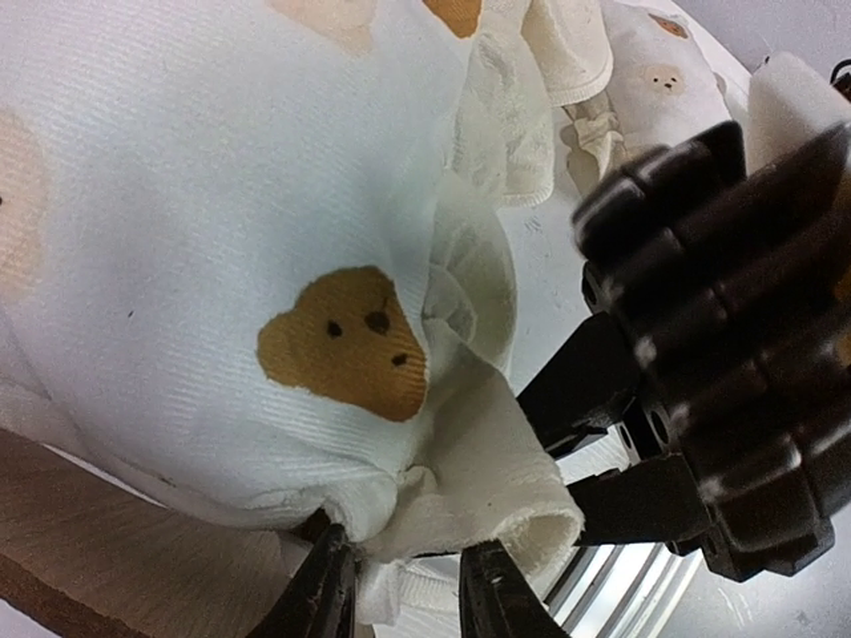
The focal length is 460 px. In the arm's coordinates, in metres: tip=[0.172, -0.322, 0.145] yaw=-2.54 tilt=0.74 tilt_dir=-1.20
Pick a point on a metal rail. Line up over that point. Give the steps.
Metal rail: at (605, 585)
Where the gripper would land: (357, 485)
Offset right in the image ≈ 0.147 m
Offset up in the image ≈ -0.073 m
Image right, in the arm's axes = (cos(yaw), sin(yaw)) = (cos(-2.54), sin(-2.54)) = (-0.824, -0.566)
Image up, in the arm's axes = (-sin(yaw), cos(yaw)) = (0.566, -0.824)
Move = offset right * image right + offset up * image up = 0.147 * (-0.824, -0.566) + (-0.073) * (0.566, -0.824) = (-0.162, -0.023) m
Goal = tip + move = (0.172, -0.322) + (-0.162, -0.023) = (0.010, -0.345) m
Length of the move = sqrt((-0.162)^2 + (-0.023)^2) = 0.164 m
Lined up to begin with (within 0.02 m)? 0.164 >= 0.02, so no
